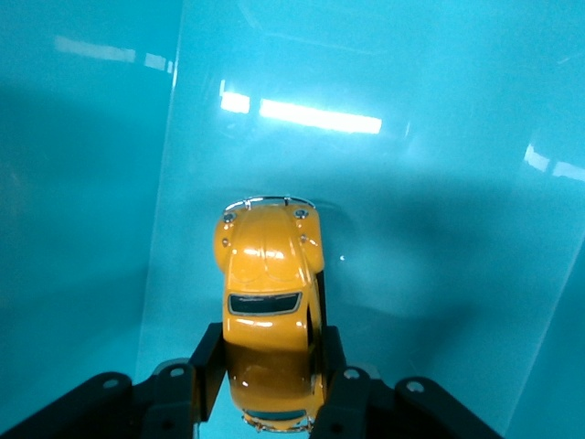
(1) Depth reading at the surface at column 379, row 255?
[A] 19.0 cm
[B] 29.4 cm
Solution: [A] 19.0 cm
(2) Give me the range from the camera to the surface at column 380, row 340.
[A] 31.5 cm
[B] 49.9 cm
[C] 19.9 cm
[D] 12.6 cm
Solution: [C] 19.9 cm
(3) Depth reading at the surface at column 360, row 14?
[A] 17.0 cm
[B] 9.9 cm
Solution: [A] 17.0 cm
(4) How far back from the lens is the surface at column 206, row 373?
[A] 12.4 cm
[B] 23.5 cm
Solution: [A] 12.4 cm
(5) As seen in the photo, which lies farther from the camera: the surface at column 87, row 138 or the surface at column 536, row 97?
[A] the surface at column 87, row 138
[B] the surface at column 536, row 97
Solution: [B] the surface at column 536, row 97
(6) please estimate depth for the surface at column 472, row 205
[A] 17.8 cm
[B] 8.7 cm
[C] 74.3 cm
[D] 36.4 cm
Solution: [A] 17.8 cm
